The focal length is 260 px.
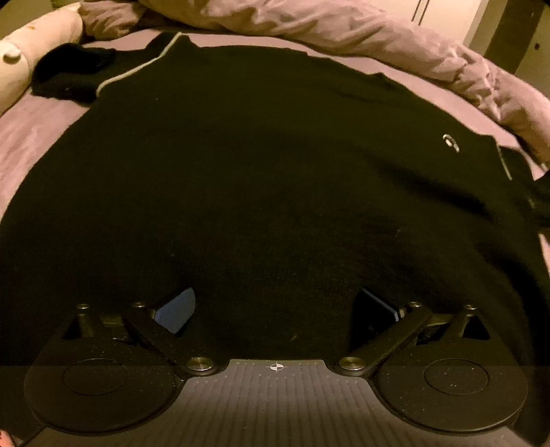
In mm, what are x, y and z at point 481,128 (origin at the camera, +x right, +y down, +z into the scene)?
(468, -226, 415)

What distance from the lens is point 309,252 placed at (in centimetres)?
15.9

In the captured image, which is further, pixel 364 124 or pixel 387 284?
pixel 364 124

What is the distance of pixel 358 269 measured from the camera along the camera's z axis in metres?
0.155

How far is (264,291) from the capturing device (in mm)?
144

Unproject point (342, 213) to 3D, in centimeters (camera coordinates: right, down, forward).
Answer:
(4.6, -1.0, 17.5)

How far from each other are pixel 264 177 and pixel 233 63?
23.8 cm

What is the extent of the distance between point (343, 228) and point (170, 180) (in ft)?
0.424

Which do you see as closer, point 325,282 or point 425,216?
point 325,282

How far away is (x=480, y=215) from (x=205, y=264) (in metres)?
0.271

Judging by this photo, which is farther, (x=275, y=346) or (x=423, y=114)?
(x=423, y=114)

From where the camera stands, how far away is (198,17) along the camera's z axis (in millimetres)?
439

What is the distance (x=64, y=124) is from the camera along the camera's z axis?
0.706 ft

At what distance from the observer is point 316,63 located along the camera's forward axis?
0.350m

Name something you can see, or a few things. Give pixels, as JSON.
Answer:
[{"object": "small white ring-shaped emblem", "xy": [451, 142]}]

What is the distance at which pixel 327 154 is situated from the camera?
0.688 ft

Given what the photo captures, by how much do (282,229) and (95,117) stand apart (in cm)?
22.0

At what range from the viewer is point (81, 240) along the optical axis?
0.140 meters
